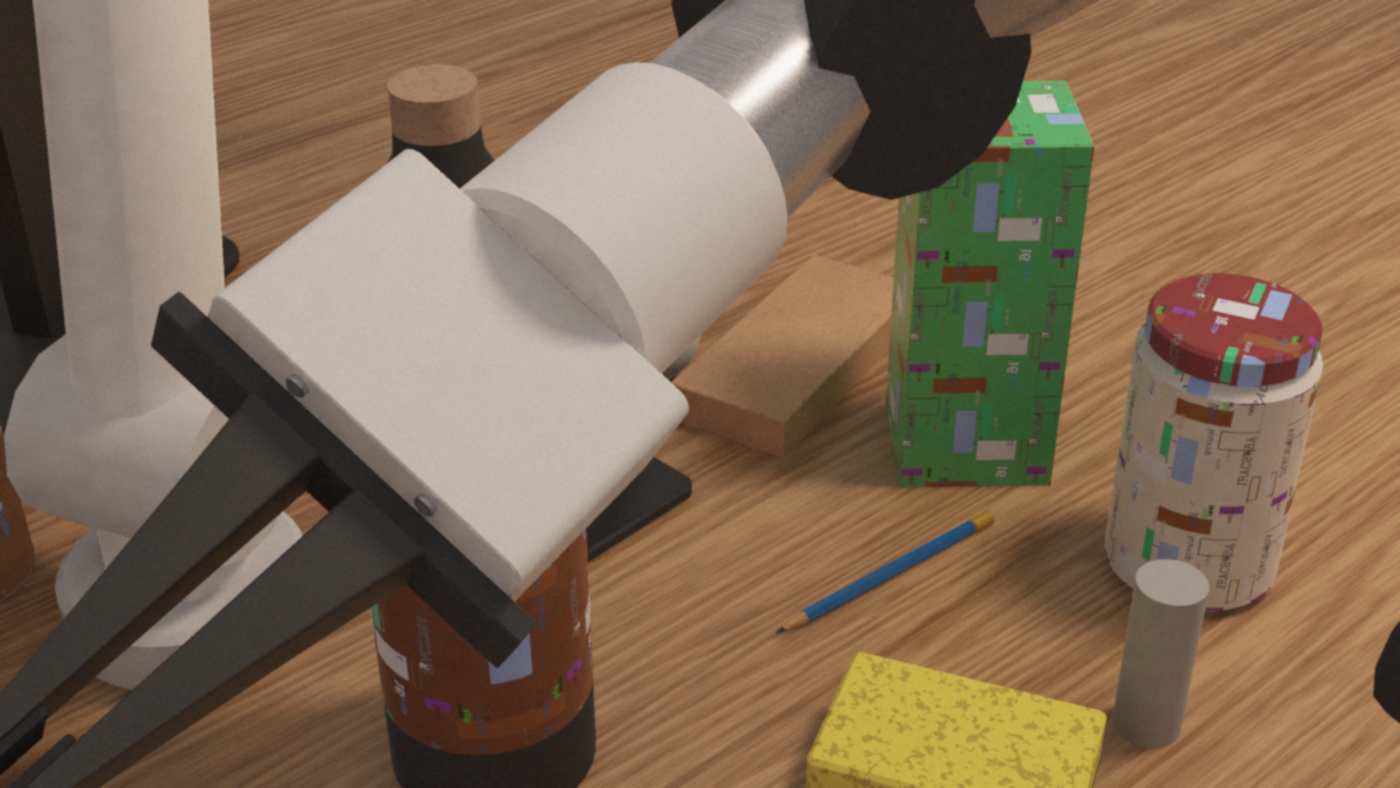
camera to the box near column 791, row 357 distance pls
In millimetres, please. Roughly is fine.
1002

Estimate the real-world distance between the jar near column 1215, row 432 and the box near column 791, row 357. In millimetres, please. Roughly is fine.
269

From the camera's viewpoint, is point column 1360, row 21 closer in than point column 399, row 740?
No

Looking at this photo, is point column 589, row 684 or point column 1002, row 523 farther from where the picture was taken?
point column 1002, row 523

Determine the distance from the cylinder near column 1159, row 652 to point column 554, row 645. In millimetres, please. Roughly is fine.
251

Guess how far the jar near column 1215, row 432 is from the lens. In millimetres, please. Roughly is fine.
801

nearer the camera? the cylinder near column 1159, row 652 or point column 1056, row 74
cylinder near column 1159, row 652

